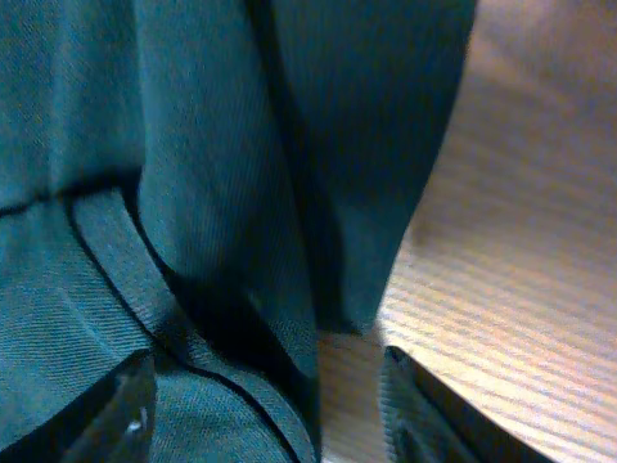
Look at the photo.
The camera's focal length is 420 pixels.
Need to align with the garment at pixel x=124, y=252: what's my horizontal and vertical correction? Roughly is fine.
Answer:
4 centimeters to the left, 2 centimeters up
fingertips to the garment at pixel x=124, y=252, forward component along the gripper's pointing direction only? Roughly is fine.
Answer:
3 centimeters
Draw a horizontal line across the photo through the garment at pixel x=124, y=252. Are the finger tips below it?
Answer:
yes
